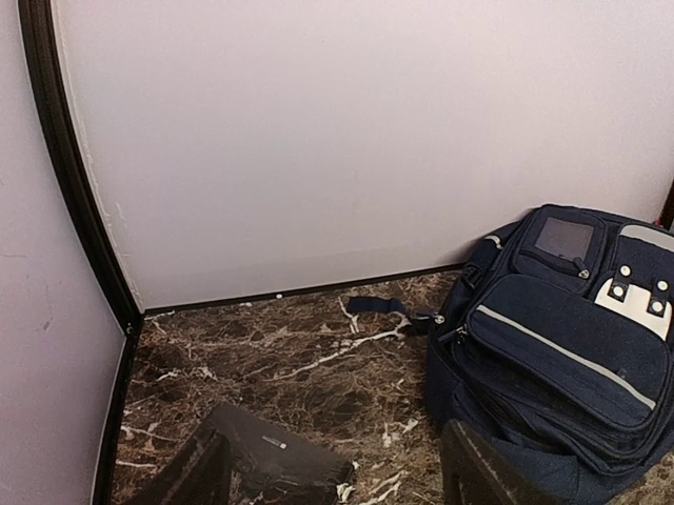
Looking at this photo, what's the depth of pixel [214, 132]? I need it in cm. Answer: About 38.6 cm.
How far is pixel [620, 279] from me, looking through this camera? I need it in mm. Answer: About 364 mm.
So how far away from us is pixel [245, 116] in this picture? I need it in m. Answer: About 0.385 m.
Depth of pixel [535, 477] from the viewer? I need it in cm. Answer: About 21.9 cm.
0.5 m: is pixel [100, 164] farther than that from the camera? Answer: No.
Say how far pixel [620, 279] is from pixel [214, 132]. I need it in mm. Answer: About 542 mm.
